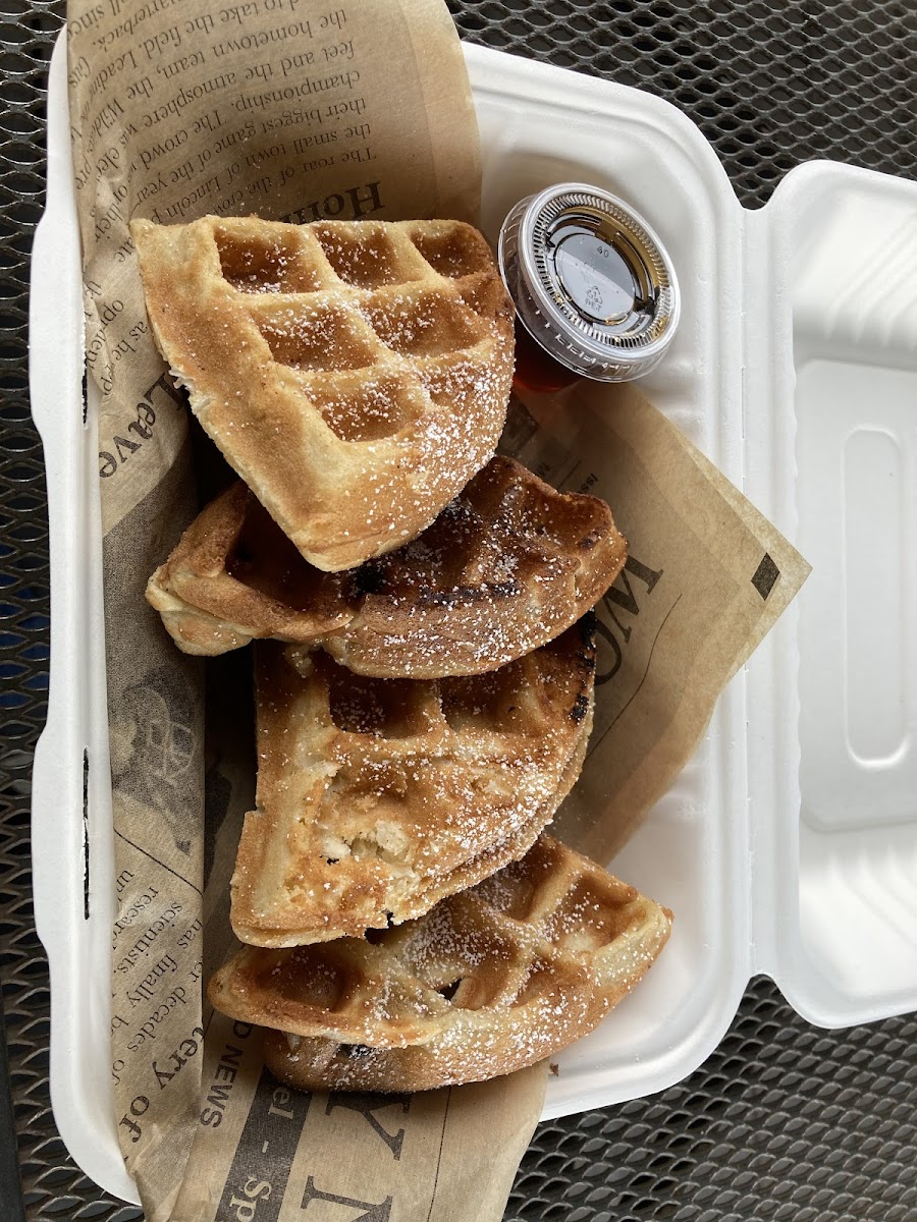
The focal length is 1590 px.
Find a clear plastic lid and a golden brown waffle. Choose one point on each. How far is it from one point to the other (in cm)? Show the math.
Clear plastic lid: pixel (589, 280), depth ~ 37.9 cm
Golden brown waffle: pixel (403, 592), depth ~ 33.5 cm
Gap across the image ~ 8.6 cm
Depth gap = 37.9 - 33.5 = 4.4 cm
Straight-line distance = sqrt(gap across the image**2 + depth gap**2) = sqrt(8.6**2 + 4.4**2) = 9.7 cm
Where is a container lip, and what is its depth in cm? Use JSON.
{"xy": [549, 304], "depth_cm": 37.0}
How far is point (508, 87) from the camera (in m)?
0.369
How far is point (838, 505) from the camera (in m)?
0.472
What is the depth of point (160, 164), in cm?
34.2
